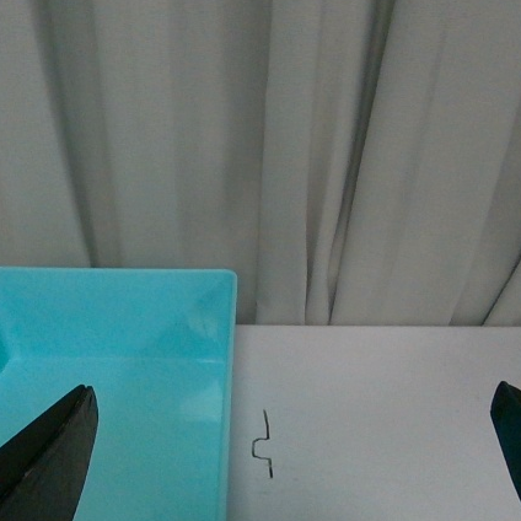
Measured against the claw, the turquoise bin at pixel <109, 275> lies left.
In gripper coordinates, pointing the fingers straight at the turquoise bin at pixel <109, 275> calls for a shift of 13 cm left and 15 cm down.
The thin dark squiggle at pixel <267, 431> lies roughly 34 cm from the fingertips.
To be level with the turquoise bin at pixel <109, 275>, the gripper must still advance 32 cm.
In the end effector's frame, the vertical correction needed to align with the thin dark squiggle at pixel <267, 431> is 25 cm down.
